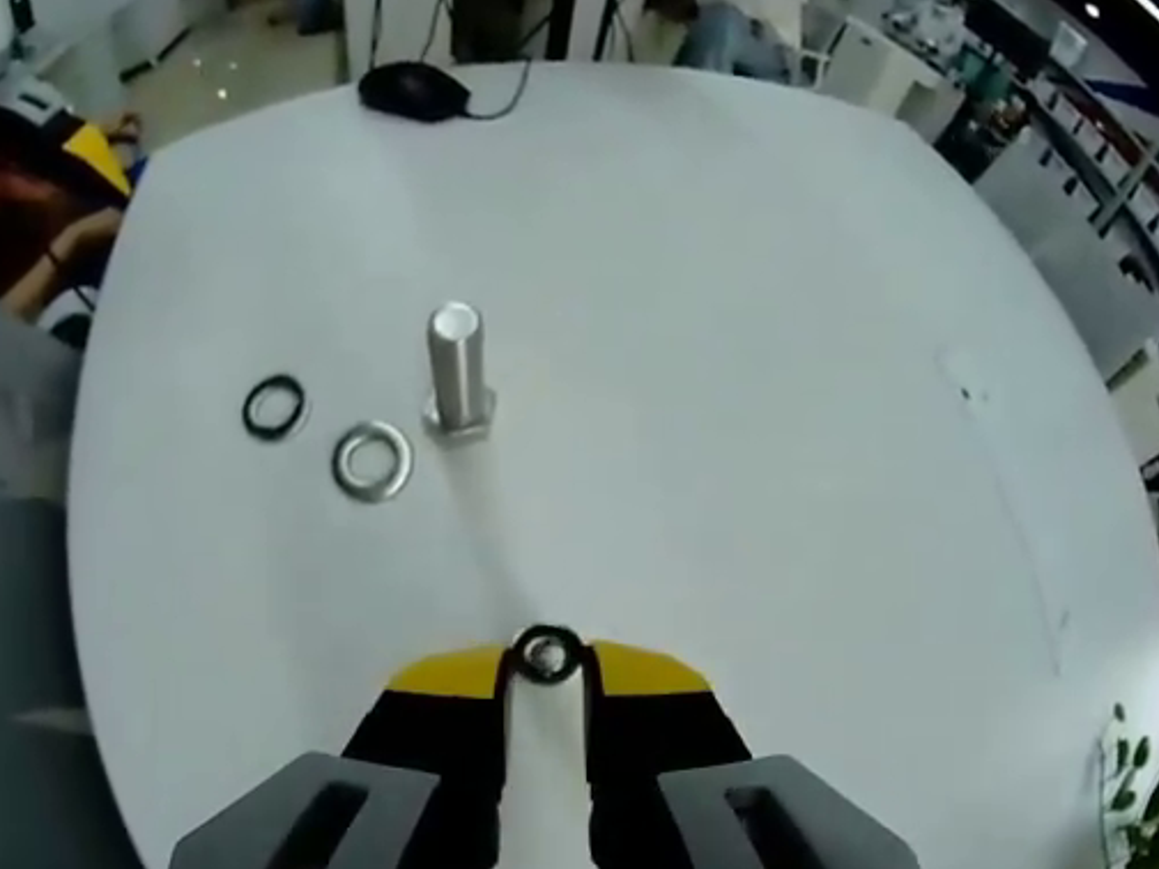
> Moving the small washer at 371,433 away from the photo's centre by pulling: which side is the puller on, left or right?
left
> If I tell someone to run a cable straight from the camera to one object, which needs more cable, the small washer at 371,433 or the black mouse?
the black mouse
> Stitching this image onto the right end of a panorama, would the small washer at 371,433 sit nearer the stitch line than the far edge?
yes
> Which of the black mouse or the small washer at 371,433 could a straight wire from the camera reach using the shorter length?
the small washer
